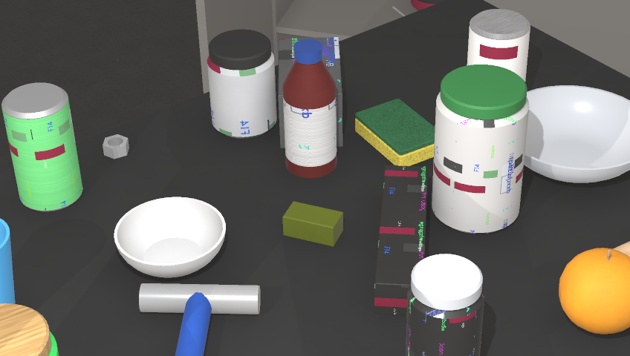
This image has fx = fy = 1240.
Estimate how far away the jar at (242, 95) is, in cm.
138.9
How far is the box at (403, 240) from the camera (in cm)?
118.5
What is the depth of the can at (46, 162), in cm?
128.8
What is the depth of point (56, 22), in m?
3.464
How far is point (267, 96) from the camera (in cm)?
136.9
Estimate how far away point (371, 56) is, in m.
1.536
